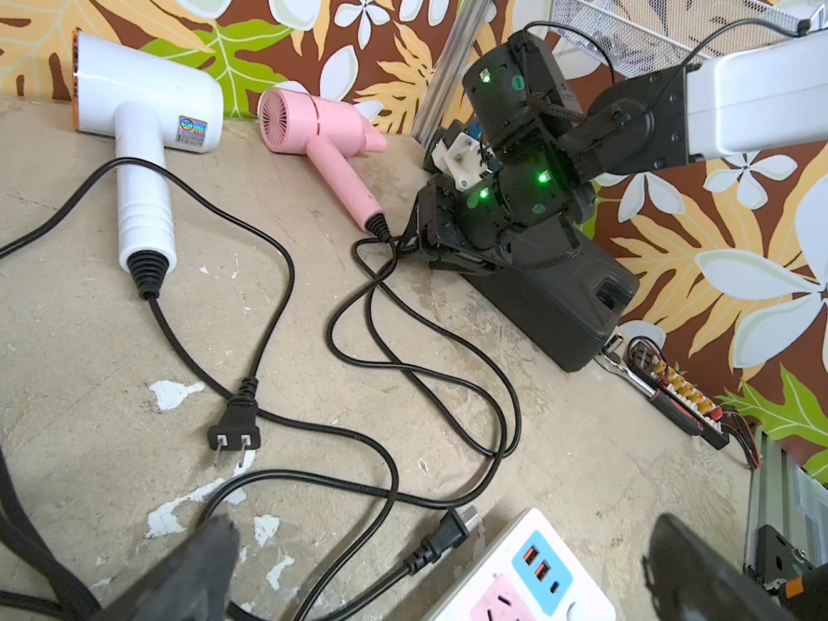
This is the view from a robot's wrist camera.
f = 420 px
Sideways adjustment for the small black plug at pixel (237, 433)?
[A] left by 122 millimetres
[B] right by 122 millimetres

A

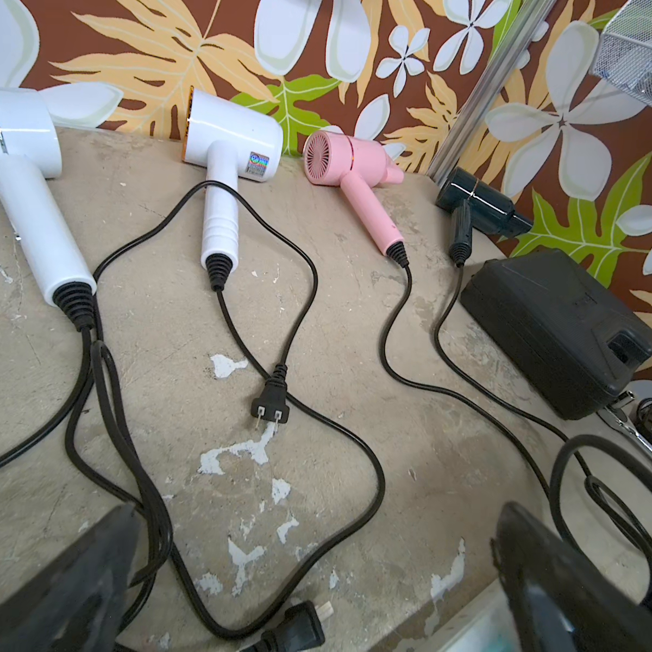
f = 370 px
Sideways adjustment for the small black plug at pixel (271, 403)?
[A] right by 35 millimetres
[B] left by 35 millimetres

B

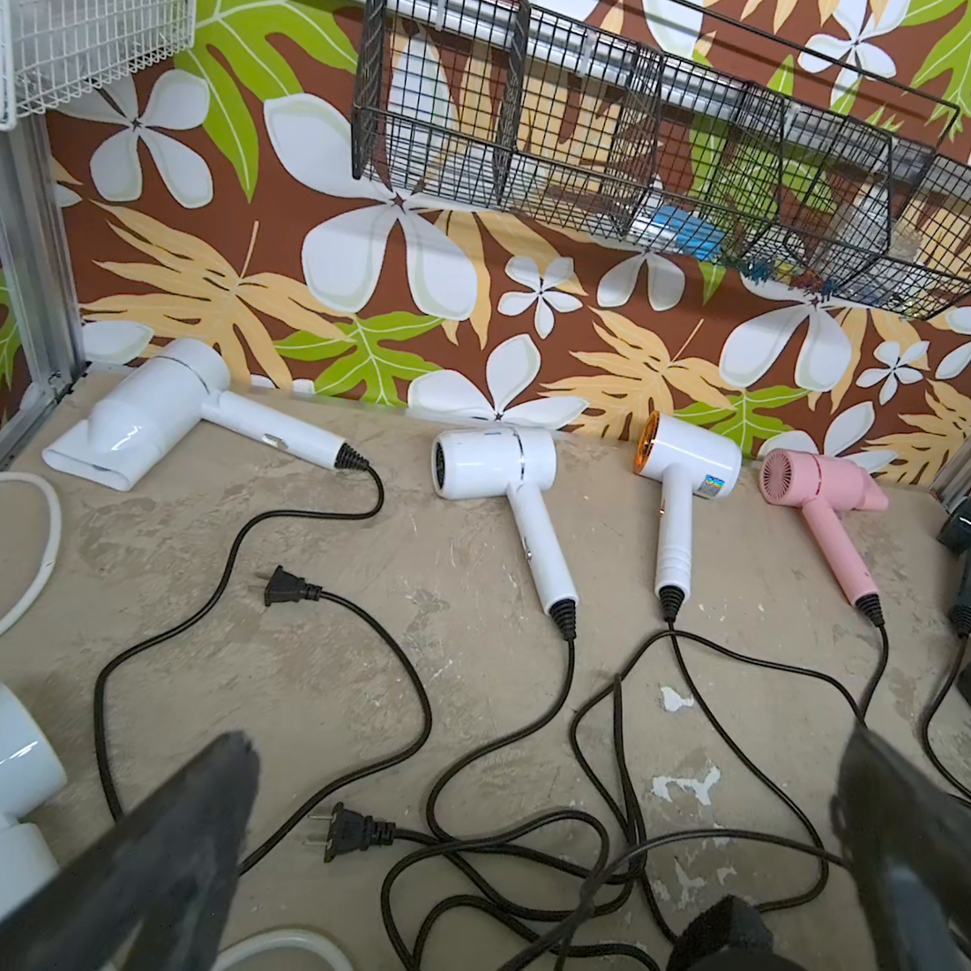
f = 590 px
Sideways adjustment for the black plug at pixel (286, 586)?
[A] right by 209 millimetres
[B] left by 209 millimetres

B

